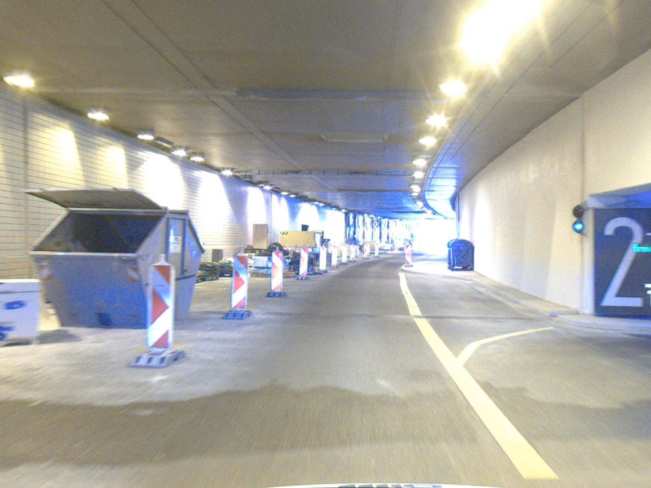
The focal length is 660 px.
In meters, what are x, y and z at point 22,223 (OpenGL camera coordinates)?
(-6.31, 0.42, -14.01)

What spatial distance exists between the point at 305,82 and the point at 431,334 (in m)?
5.34

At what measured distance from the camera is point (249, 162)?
2701 centimetres

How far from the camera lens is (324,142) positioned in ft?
67.8

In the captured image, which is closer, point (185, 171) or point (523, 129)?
point (523, 129)

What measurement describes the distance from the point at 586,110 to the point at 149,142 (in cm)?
1400

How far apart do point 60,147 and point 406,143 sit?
32.9 feet

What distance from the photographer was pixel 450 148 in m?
21.4

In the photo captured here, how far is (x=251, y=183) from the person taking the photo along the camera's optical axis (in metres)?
36.0

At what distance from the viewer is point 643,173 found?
10503 mm

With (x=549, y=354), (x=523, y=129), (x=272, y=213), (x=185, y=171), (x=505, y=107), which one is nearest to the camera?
(x=549, y=354)

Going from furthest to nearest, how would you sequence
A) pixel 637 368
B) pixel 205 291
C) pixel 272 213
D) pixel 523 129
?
pixel 272 213, pixel 205 291, pixel 523 129, pixel 637 368

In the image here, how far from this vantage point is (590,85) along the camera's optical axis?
12431 millimetres

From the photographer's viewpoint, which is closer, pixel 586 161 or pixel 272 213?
pixel 586 161

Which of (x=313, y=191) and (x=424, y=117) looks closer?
(x=424, y=117)

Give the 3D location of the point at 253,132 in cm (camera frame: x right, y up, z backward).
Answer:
(-208, 309, -1918)

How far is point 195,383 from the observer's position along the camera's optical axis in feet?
23.3

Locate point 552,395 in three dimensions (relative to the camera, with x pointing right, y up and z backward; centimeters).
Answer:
(233, -149, -665)

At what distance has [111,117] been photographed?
55.9 ft

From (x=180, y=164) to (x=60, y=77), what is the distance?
11706mm

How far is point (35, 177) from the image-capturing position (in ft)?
47.6

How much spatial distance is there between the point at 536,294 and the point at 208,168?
1542cm

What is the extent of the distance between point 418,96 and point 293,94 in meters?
2.59
